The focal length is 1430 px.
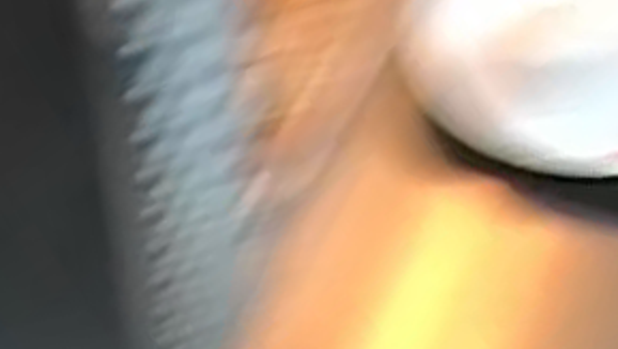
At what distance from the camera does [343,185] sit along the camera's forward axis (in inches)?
35.83

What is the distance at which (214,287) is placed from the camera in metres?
0.72

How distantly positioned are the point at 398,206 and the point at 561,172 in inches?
4.16

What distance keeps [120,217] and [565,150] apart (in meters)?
0.36

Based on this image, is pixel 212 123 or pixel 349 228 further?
pixel 349 228

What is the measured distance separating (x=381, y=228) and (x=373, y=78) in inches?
4.05

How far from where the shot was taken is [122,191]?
23.96 inches

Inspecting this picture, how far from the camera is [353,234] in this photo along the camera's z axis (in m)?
0.92

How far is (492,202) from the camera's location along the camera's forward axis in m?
0.91

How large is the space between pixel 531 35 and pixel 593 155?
0.293 feet

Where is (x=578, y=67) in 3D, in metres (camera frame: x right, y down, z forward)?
(0.170, -0.068, 0.910)

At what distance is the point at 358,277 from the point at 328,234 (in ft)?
0.12

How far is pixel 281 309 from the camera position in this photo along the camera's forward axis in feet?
3.10

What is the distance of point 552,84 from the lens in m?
0.91

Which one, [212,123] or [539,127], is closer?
[212,123]

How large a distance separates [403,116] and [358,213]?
0.07m

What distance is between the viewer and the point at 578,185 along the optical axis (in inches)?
34.78

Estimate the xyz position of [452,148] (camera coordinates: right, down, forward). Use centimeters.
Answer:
(8.9, -1.6, 89.3)

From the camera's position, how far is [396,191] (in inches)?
35.89

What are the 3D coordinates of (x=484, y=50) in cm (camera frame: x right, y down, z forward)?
(11.1, -7.9, 91.1)
